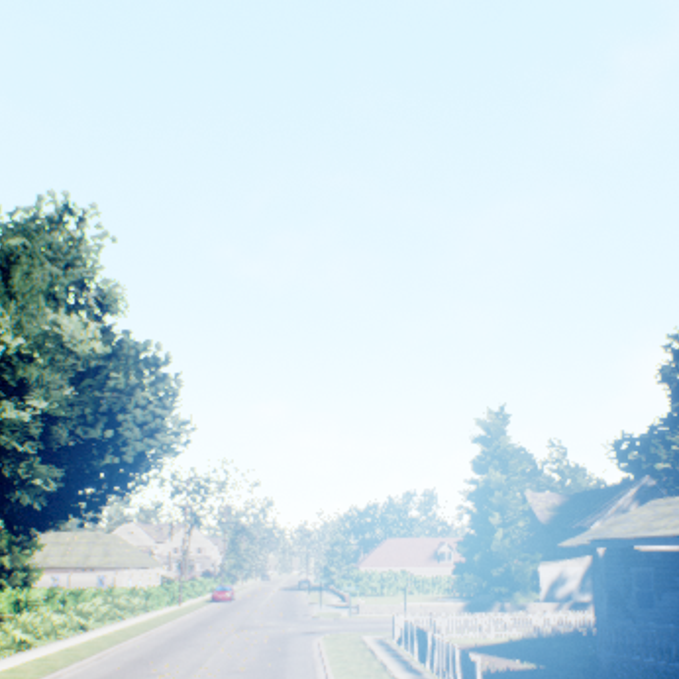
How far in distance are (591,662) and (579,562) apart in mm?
29976

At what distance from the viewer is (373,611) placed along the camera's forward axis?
42.8 m

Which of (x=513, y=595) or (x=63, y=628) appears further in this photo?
(x=513, y=595)

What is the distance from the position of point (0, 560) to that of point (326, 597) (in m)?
31.4

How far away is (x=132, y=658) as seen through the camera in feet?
79.4

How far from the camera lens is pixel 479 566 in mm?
44725

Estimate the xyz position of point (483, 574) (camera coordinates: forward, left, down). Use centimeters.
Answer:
(4490, -1116, 1824)

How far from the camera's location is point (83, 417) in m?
30.2

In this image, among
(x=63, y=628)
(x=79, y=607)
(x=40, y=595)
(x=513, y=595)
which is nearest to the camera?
(x=63, y=628)

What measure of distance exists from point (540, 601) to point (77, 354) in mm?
38407

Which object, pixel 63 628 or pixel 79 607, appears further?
pixel 79 607

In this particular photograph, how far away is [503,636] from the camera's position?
1126 inches

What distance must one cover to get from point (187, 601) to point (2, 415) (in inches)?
1661

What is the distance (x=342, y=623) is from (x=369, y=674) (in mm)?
19696

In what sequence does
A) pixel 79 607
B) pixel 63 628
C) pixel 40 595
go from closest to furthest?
pixel 63 628, pixel 79 607, pixel 40 595

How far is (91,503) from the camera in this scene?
120 ft

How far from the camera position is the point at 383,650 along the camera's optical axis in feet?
79.9

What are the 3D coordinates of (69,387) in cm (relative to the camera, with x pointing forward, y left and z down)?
(2915, 1157, 252)

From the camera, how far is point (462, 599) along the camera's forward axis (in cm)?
6208

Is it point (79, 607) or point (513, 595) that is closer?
point (79, 607)

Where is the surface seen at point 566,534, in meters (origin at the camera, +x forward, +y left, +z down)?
(54.31, -21.29, 18.47)

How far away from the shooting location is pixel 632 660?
15.5m

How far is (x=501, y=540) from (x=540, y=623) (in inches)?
665
